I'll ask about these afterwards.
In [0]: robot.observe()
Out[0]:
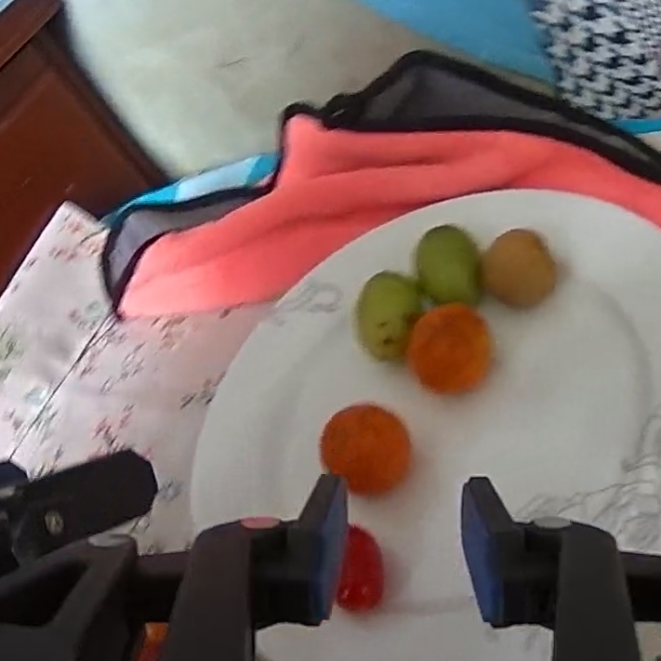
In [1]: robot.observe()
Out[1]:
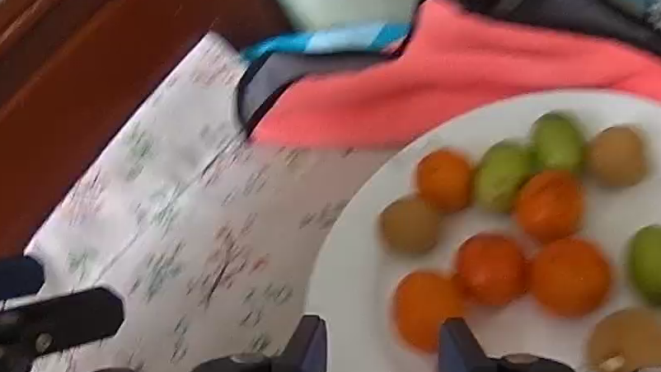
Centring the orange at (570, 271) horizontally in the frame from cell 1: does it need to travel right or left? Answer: left
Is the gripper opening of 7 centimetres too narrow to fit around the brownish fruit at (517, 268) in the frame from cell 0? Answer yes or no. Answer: no
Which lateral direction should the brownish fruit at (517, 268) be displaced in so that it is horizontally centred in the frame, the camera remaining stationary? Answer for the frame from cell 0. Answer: left
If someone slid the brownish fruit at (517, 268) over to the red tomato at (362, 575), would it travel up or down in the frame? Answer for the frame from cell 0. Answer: down
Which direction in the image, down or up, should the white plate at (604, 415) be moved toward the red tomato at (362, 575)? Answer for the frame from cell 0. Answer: down
